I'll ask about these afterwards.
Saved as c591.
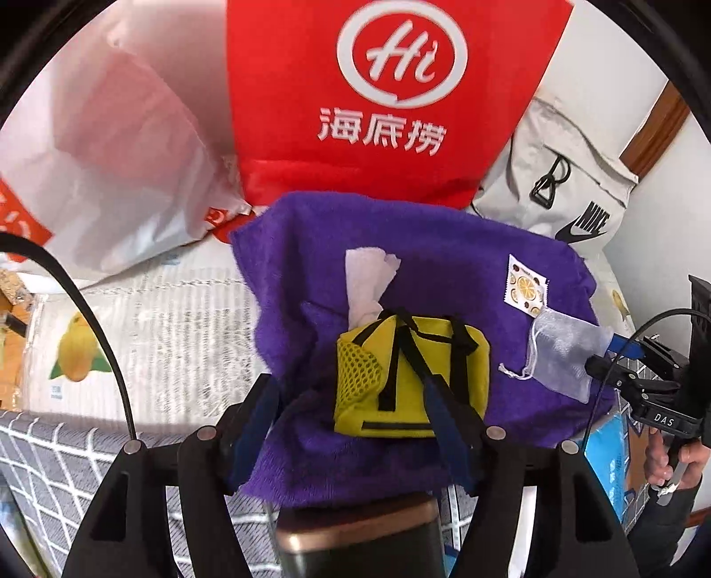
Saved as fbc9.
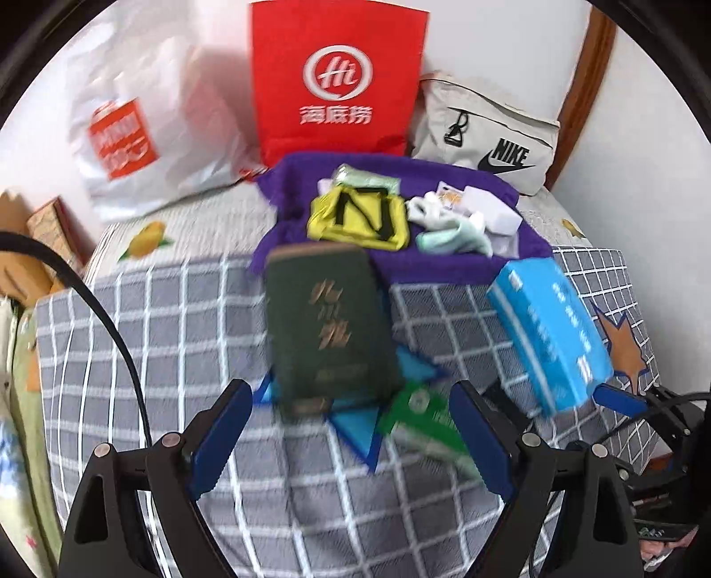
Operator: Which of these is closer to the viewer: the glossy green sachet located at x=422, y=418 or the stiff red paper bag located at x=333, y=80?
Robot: the glossy green sachet
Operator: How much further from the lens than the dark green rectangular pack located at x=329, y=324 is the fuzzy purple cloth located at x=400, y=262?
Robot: 0.072 m
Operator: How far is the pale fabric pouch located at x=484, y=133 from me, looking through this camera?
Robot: 0.335 m
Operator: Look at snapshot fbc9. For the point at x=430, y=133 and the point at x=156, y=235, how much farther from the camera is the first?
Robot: 0.076 m
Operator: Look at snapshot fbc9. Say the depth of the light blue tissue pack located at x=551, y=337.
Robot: 0.194 m
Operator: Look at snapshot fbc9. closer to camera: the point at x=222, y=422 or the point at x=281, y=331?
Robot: the point at x=222, y=422
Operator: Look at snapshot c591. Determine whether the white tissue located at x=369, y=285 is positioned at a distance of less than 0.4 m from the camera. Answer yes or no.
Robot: yes
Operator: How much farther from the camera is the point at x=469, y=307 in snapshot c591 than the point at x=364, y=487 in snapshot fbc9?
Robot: 0.051 m
